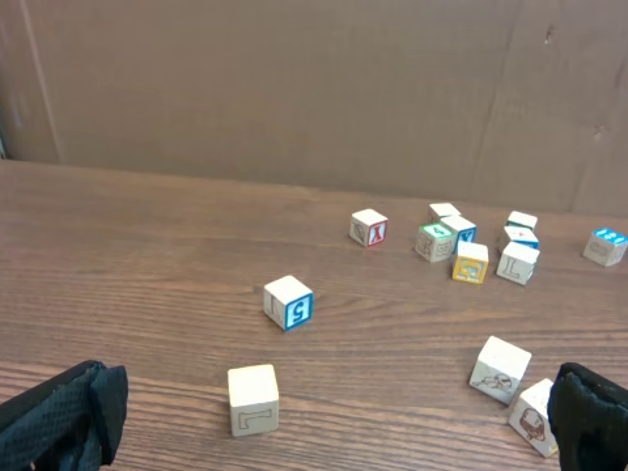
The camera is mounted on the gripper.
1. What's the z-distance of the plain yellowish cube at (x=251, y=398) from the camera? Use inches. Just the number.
10.2
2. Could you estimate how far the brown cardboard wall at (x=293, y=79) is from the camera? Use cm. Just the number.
58.0
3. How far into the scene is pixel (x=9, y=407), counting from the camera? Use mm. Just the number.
69
